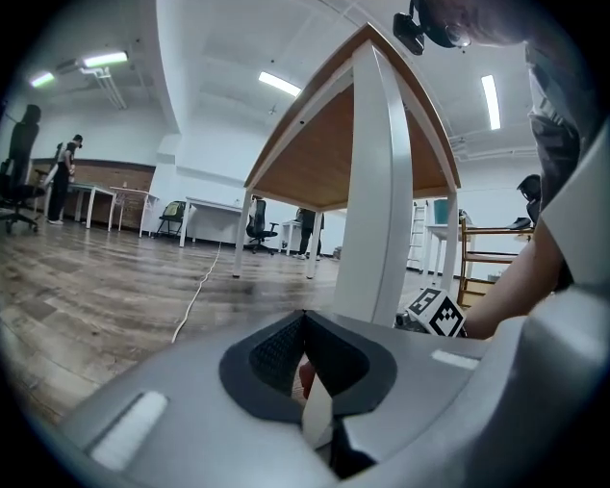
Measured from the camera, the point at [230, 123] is 239.0 cm away.
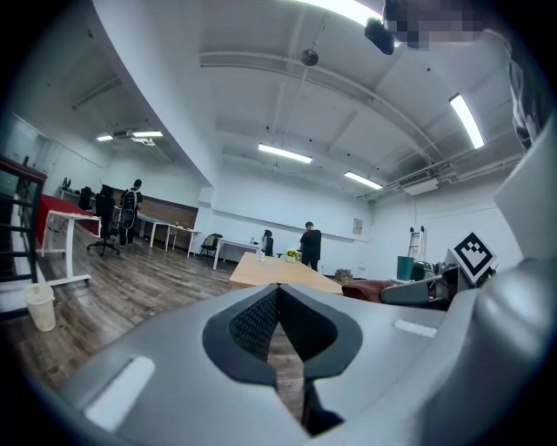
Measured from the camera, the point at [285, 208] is 388.9 cm away.
